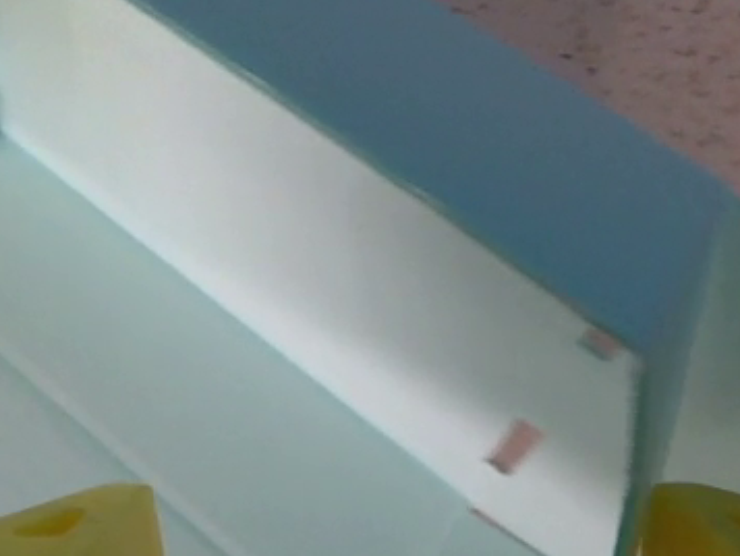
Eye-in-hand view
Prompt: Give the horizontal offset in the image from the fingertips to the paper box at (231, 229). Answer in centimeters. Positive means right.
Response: -3.4

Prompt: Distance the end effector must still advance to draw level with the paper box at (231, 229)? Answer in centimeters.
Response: 8.0

